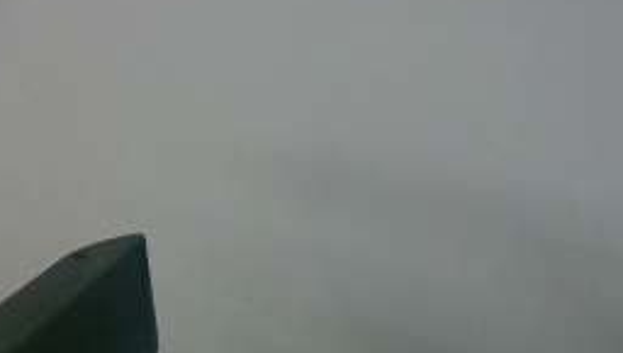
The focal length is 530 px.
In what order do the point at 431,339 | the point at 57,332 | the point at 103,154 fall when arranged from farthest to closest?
1. the point at 103,154
2. the point at 431,339
3. the point at 57,332

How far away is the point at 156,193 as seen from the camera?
170 mm

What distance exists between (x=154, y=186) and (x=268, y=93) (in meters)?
0.048

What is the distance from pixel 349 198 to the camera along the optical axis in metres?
0.156

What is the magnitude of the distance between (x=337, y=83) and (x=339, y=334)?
0.085 m

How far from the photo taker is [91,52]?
8.29 inches

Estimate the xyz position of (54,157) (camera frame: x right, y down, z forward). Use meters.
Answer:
(-0.085, -0.006, 0.186)

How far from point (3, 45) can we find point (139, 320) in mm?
181

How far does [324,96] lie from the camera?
0.585 ft

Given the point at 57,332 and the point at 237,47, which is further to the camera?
the point at 237,47

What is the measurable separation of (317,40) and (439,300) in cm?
10.5

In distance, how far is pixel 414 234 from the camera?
0.145 m

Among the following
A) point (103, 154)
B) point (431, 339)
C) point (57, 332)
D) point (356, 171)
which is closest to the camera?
point (57, 332)

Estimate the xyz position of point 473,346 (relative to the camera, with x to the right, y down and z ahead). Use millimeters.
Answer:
(40, 42, 126)

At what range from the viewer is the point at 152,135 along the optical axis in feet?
0.600

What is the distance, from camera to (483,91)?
6.61 inches

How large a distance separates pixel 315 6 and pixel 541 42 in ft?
0.270

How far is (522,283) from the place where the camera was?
132mm

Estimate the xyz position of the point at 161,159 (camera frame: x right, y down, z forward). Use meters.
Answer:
(-0.048, -0.005, 0.177)

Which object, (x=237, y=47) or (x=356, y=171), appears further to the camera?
(x=237, y=47)

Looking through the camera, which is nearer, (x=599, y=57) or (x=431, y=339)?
(x=431, y=339)

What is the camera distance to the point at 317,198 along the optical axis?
158 millimetres
